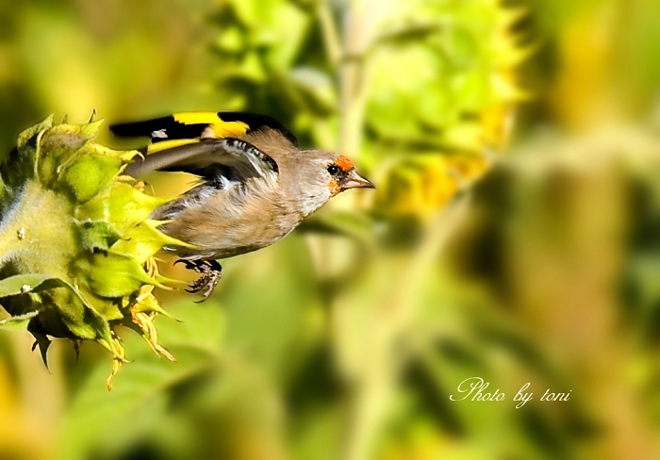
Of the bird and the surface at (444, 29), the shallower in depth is the bird.
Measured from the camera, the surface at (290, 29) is 67.0 centimeters away.
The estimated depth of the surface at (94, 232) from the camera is 41.2 centimeters.
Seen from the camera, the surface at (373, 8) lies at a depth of 66.6 centimeters.
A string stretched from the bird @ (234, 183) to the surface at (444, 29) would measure 18.6 centimeters.
